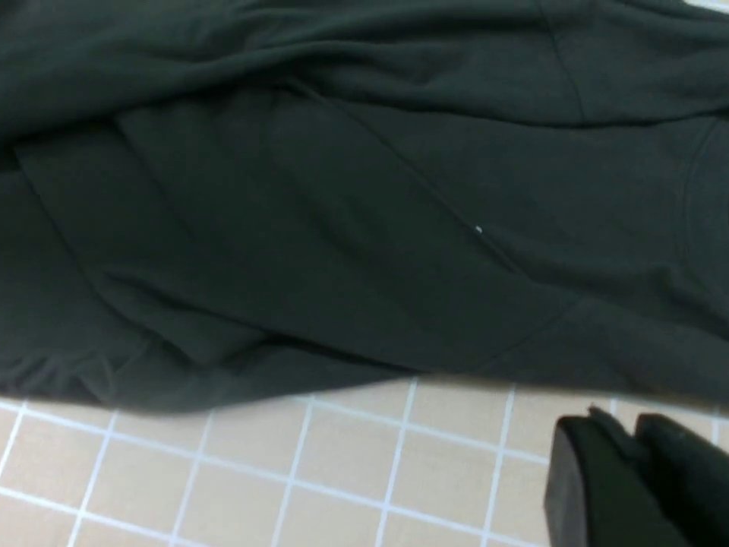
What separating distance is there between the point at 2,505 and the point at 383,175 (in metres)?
0.262

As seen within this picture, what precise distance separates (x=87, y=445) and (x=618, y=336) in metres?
0.274

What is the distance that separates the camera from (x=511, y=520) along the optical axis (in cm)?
32.8

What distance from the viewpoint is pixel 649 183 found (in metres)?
0.353

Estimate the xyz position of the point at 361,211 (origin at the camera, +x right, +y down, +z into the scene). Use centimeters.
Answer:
(-0.2, -3.3, 36.3)

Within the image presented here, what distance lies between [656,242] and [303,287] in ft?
0.584

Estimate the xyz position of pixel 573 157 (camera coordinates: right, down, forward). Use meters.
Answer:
(0.108, -0.060, 0.360)

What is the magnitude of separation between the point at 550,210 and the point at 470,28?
0.391ft

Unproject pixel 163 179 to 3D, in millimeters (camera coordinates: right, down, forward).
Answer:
(-112, -52, 384)

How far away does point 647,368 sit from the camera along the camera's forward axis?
331mm

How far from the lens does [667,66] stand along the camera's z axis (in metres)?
0.370

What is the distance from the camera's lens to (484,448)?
0.340 metres

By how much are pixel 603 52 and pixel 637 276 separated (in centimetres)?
12.5

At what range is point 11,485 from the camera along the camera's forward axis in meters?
0.355

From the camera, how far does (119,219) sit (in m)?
0.382

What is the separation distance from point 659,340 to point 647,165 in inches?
3.55

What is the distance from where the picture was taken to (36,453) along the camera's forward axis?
0.359m

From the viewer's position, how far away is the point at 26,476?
35.6cm
